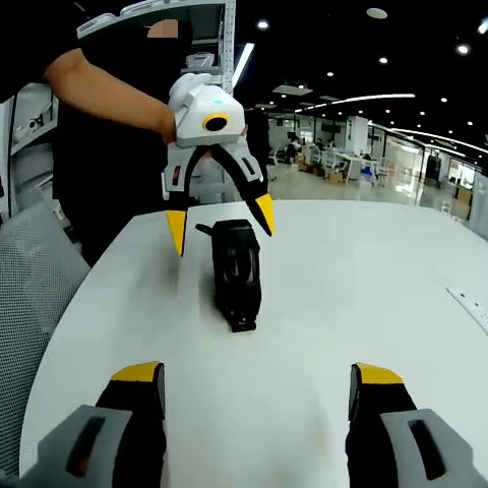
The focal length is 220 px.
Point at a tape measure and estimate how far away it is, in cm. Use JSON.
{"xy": [237, 259], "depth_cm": 19.2}
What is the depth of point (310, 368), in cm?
15.9
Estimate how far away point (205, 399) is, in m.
0.136
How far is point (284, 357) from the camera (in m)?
0.170
